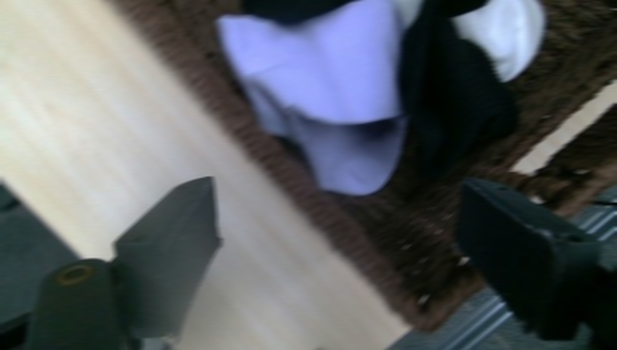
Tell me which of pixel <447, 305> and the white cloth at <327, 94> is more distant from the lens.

The white cloth at <327, 94>.

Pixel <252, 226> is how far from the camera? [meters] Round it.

0.26 meters.

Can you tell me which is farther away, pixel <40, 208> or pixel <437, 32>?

Pixel <40, 208>.

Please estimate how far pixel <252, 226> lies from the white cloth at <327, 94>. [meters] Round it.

0.13 meters.

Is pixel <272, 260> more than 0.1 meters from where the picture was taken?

Yes.

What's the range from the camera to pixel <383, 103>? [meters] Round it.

0.19 meters.

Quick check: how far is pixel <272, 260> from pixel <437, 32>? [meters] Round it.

0.20 meters.

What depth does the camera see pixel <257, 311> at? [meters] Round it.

0.27 meters.

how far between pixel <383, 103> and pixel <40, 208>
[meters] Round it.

0.28 meters.

